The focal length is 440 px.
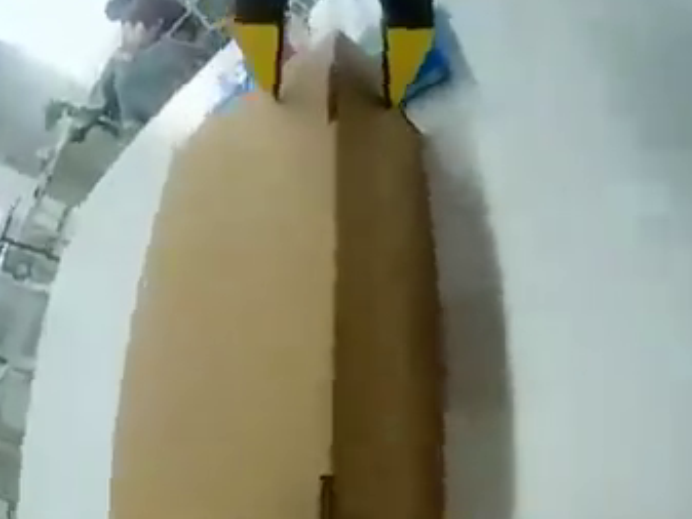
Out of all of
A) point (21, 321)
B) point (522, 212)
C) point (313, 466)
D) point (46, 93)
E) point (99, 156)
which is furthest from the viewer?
point (46, 93)

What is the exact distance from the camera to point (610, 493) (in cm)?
13.0

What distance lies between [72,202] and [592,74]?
4.303 m

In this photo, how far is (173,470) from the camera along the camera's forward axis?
0.149 meters

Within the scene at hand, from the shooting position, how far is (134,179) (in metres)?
0.689

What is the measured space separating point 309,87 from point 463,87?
130 millimetres

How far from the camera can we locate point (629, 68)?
20.3cm

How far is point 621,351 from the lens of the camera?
0.154 meters

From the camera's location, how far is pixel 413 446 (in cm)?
15.9

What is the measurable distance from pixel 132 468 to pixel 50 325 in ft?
2.634

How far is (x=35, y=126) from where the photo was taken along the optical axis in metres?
4.002

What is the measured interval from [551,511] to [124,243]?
0.624 m

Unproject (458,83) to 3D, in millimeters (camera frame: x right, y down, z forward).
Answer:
(79, -128, 282)

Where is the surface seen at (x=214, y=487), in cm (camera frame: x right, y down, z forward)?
(-4.7, 8.0, 13.3)

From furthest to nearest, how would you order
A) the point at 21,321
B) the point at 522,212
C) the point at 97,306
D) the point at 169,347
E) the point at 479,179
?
the point at 21,321
the point at 97,306
the point at 479,179
the point at 522,212
the point at 169,347

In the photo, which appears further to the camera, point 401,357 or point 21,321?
point 21,321

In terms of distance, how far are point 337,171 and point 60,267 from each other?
39.16 inches

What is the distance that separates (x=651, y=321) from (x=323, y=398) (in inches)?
5.61

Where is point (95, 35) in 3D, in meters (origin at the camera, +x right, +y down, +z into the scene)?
(-2.608, -2.610, 3.678)

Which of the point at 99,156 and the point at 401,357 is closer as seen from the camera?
the point at 401,357

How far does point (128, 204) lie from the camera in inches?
25.57

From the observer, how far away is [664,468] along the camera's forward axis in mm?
121
